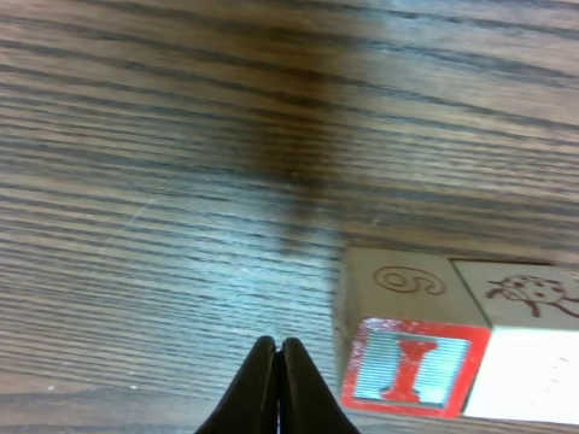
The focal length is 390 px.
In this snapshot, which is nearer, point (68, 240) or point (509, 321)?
point (509, 321)

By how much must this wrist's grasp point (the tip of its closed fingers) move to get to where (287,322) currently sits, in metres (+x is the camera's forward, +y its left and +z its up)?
(0.030, -0.003, 0.001)

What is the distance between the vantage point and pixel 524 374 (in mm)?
90

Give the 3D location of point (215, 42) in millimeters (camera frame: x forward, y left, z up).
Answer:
(91, 18, 41)

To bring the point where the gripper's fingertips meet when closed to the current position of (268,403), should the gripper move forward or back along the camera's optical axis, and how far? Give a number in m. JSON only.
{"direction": "back", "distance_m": 0.026}

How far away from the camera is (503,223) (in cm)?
10.8

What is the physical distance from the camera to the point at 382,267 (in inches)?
4.12

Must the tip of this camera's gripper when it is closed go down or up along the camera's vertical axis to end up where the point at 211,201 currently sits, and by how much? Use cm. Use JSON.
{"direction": "up", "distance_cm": 3.9}

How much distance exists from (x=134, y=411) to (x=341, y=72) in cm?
14.1

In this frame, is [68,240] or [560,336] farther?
[68,240]

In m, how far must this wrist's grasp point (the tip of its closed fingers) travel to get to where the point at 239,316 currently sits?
0.033

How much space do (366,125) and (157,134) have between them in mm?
54

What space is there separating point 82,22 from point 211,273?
0.074m

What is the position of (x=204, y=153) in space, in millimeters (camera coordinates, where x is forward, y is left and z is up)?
(103, 23, 17)

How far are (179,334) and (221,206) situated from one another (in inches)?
1.97

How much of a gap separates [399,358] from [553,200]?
0.197 ft

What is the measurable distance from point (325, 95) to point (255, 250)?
0.047 m

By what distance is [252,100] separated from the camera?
0.096 m

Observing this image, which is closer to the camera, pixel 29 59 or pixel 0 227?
pixel 29 59

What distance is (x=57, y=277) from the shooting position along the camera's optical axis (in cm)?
12.1

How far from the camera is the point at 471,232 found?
0.359 ft

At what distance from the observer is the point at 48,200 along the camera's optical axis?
11.0 cm

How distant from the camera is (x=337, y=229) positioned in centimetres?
11.1

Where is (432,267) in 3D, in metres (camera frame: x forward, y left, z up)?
(0.107, -0.039, -0.014)

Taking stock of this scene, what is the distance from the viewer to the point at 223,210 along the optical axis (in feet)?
0.359
